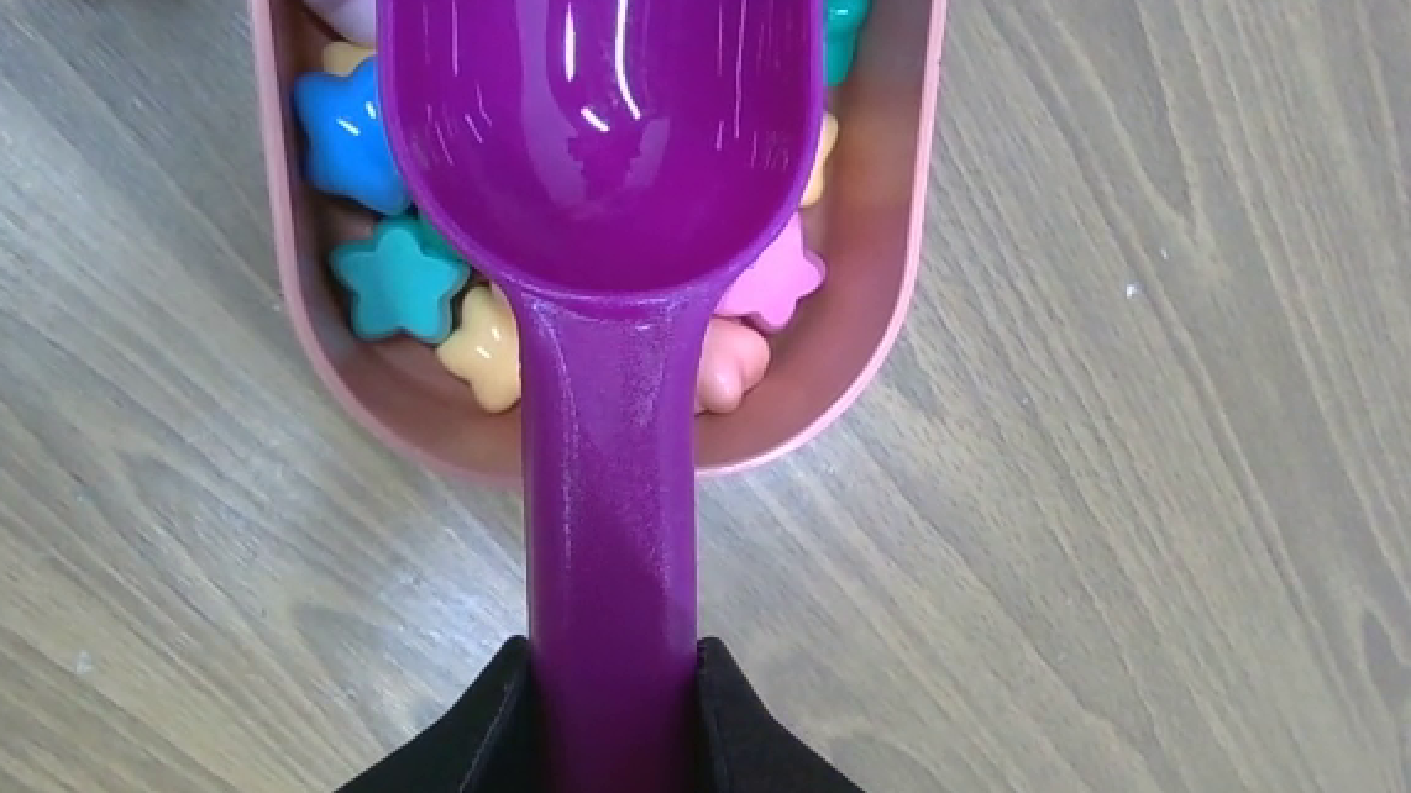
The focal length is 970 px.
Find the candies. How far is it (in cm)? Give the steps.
Pixel: (399, 280)
Endpoints: (383, 221), (427, 342)
Span in pixels = √((427 - 383)² + (342 - 221)²) = 129 px
Real span ≈ 2.2 cm
Distance from the camera = focal length · real span / span in pixels = 970 · 2.2 / 129 = 16.5 cm
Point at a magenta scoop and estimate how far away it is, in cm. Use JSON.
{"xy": [604, 134], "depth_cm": 12.7}
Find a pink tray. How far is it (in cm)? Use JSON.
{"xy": [920, 181], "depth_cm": 16.1}
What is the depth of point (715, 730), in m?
0.106
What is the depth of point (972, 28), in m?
0.193
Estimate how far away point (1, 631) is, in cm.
19.5
